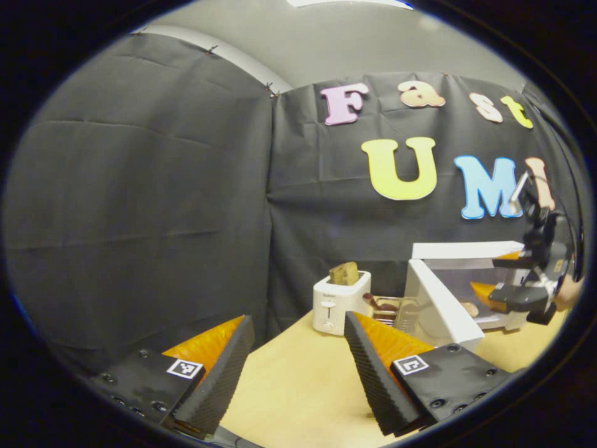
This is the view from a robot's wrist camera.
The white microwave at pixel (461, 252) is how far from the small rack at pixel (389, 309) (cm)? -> 27.4cm
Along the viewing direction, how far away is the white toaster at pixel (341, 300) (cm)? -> 48.5cm
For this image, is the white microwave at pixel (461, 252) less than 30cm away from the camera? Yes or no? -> No
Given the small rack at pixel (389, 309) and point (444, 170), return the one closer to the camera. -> The small rack at pixel (389, 309)
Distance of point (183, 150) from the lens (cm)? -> 60.2cm
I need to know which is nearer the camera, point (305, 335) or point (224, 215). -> Point (305, 335)
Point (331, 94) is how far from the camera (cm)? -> 96.8cm
